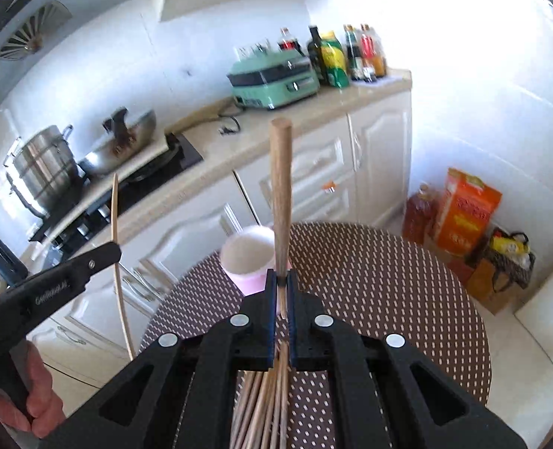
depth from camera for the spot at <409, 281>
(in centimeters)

The depth is 30.4cm.

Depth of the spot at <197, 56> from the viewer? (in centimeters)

I'd say 79.8cm.

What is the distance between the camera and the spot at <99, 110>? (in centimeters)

I'd estimate 68.8cm.

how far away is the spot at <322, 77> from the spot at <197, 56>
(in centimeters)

Somewhere around 57.1cm.

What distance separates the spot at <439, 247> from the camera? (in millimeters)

The spot at <439, 247> sits about 911mm away.

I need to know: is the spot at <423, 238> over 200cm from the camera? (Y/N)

N

